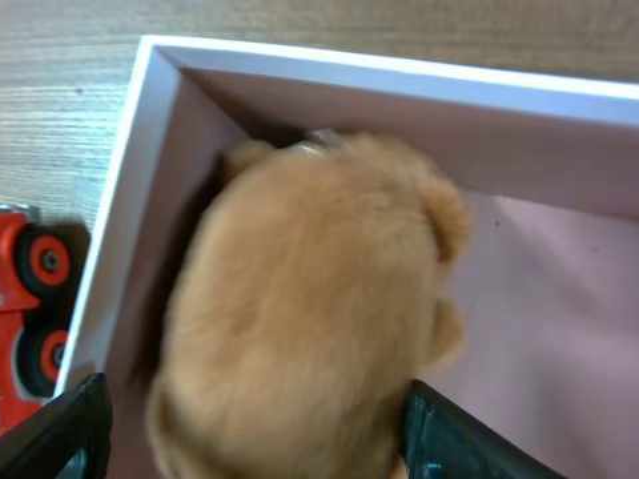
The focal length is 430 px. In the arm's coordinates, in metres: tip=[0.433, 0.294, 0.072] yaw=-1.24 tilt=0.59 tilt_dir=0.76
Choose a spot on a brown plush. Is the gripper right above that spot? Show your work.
Brown plush: pixel (314, 319)
Going straight down, the gripper lands at: (261, 396)
Error right in the image ~ 0.012 m
Error up in the image ~ 0.018 m
Image right, in the arm's axes = (cos(yaw), sin(yaw)) = (cos(-1.24), sin(-1.24)) = (0.325, -0.946)
Image up, in the arm's axes = (-sin(yaw), cos(yaw)) = (0.946, 0.325)
Move = error right * image right + error up * image up = 0.012 * (0.325, -0.946) + 0.018 * (0.946, 0.325) = (0.021, -0.006) m
Goal = tip + move = (0.433, 0.294) + (0.021, -0.006) = (0.454, 0.288) m
Length of the move = sqrt(0.021**2 + (-0.006)**2) = 0.022 m
Lined up (within 0.02 m)? 0.022 >= 0.02, so no
